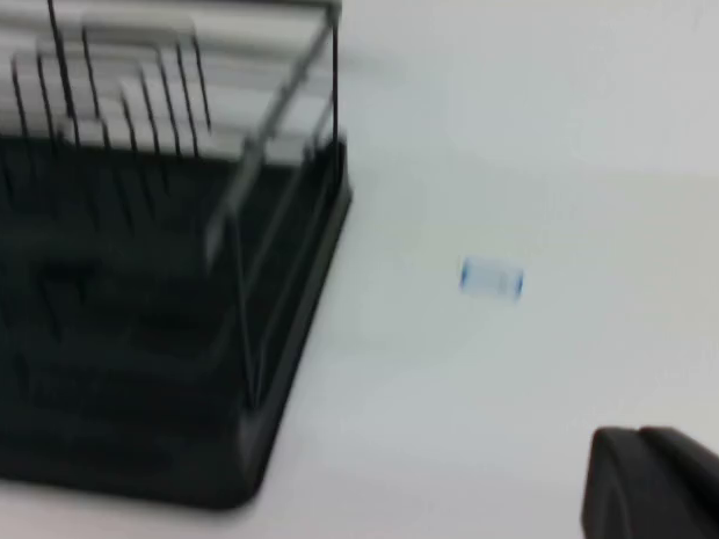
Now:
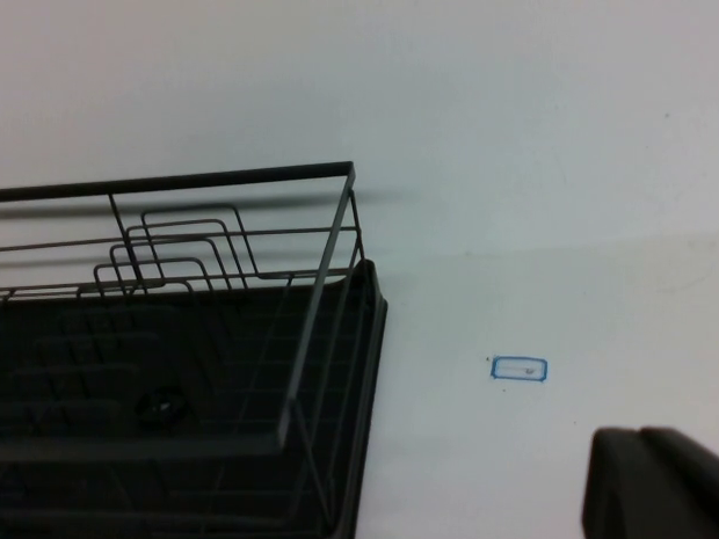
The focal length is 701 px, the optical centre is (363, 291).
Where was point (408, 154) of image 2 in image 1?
[401, 28]
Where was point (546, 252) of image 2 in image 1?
[535, 169]
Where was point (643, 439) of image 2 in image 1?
on the gripper
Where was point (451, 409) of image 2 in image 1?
[410, 309]
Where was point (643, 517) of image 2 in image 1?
on the gripper
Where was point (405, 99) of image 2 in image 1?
out of view
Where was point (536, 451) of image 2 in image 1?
[501, 363]
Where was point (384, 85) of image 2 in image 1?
out of view
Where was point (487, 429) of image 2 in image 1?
[448, 334]
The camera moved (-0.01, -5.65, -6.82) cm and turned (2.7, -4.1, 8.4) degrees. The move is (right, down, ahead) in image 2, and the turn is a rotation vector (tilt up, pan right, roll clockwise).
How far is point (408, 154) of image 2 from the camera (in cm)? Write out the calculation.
Match in image 1: (401, 28)
Lens distortion: small
With the camera's turn undone = (401, 28) rotated by (-2.7, 4.1, -8.4) degrees = (414, 58)
Parallax in y = 58 - 154 = -96 px
Pixels from centre = 58 - 291 = -233 px
Depth = (focal length * move down - pixels from centre * move ahead) / parallax = (701 * (-5.65) - (-233) * (-6.82)) / (-96) = (-3960.65 - 1589.06) / (-96) = -5549.71 / (-96) = 57.8 cm
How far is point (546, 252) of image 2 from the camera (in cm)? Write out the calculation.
Match in image 1: (535, 169)
Lens distortion: small
With the camera's turn undone = (535, 169) rotated by (-2.7, 4.1, -8.4) degrees = (570, 173)
Parallax in y = 173 - 252 = -79 px
Pixels from centre = 173 - 291 = -118 px
Depth = (focal length * move down - pixels from centre * move ahead) / parallax = (701 * (-5.65) - (-118) * (-6.82)) / (-79) = (-3960.65 - 804.76) / (-79) = -4765.41 / (-79) = 60.3 cm
